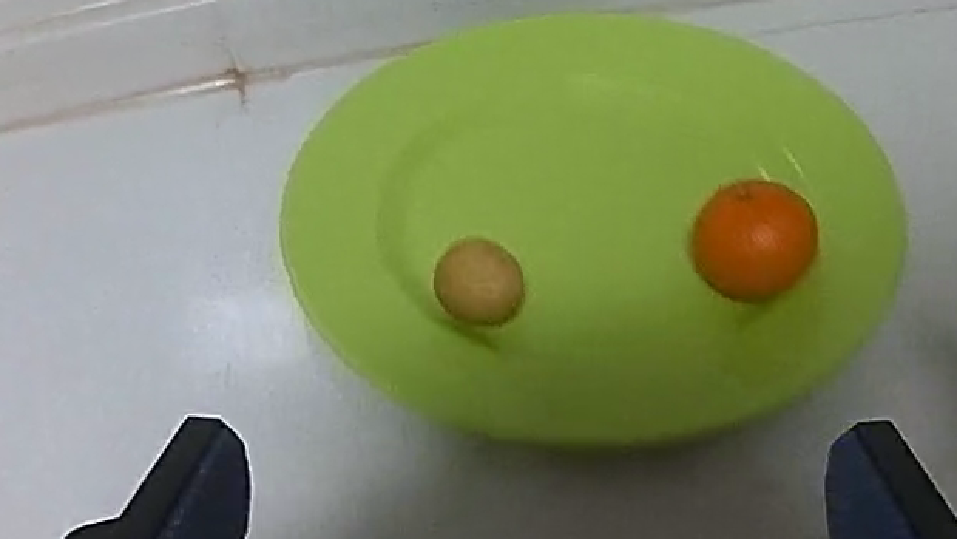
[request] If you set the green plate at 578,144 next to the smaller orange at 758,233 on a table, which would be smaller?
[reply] the smaller orange
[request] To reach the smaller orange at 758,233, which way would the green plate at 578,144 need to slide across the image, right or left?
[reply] right
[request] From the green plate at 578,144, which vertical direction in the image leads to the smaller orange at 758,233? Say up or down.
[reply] down
